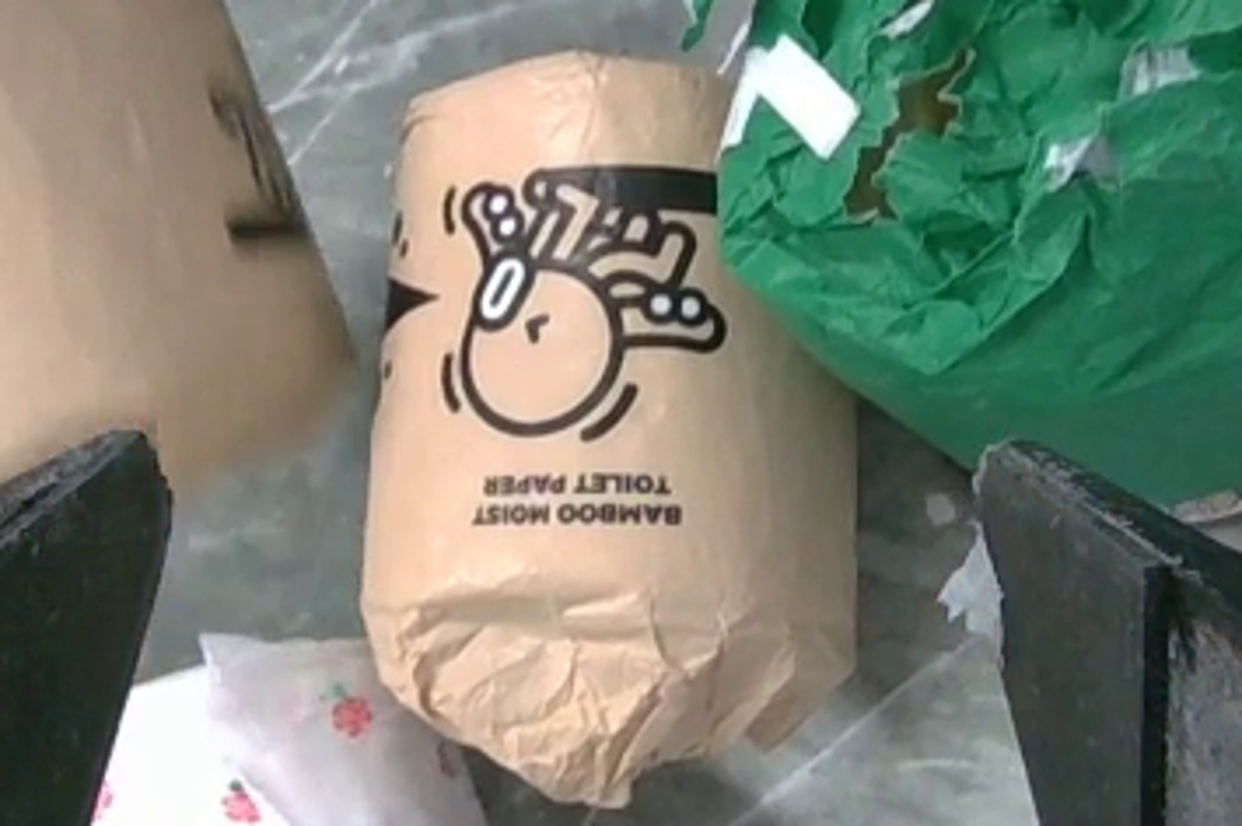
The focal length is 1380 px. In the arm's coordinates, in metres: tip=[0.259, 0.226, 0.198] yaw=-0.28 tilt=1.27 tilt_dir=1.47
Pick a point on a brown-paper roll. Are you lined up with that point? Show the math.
Brown-paper roll: pixel (614, 495)
Going straight down, the gripper lands at: (1032, 620)
Gap right in the image: about -0.052 m
Gap up in the image: about 0.016 m
Image right, in the arm's axes = (cos(yaw), sin(yaw)) = (cos(-0.28), sin(-0.28)) = (0.961, -0.276)
Image up, in the arm's axes = (-sin(yaw), cos(yaw)) = (0.276, 0.961)
Move = gap right * image right + gap up * image up = -0.052 * (0.961, -0.276) + 0.016 * (0.276, 0.961) = (-0.046, 0.030) m
Target = tip + move = (0.259, 0.226) + (-0.046, 0.030) = (0.213, 0.256) m
Distance to move = sqrt((-0.046)^2 + 0.030^2) = 0.055 m
Lined up (within 0.02 m)? 0.055 >= 0.02, so no
